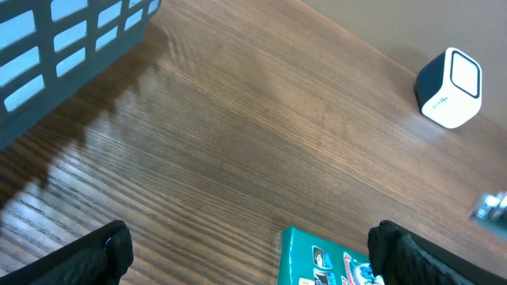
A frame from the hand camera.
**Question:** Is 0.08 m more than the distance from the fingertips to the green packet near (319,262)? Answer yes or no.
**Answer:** no

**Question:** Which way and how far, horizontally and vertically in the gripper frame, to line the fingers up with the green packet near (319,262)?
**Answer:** 0.053 m right / 0.104 m down

